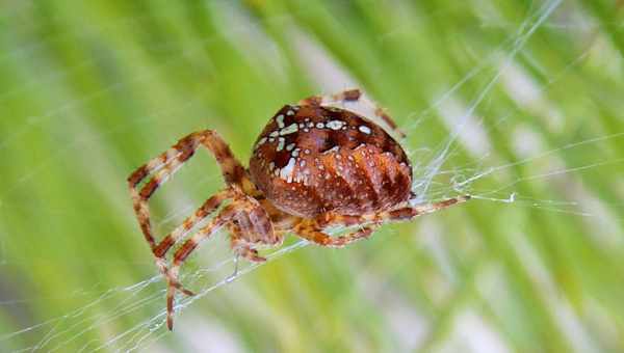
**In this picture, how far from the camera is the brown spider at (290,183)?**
67 millimeters

